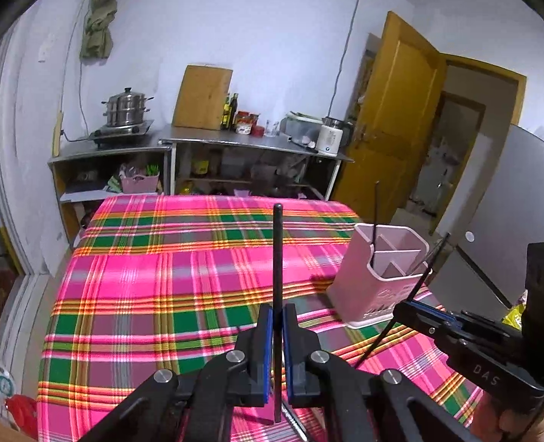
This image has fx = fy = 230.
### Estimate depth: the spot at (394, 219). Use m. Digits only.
2.68

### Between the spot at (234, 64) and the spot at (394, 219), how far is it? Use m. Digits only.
2.48

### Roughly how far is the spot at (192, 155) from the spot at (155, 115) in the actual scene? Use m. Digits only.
0.41

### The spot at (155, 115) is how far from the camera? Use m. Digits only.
1.32

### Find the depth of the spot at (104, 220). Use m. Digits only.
0.44

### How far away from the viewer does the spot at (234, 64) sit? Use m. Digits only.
1.31

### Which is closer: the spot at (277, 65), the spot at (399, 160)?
spot at (277, 65)

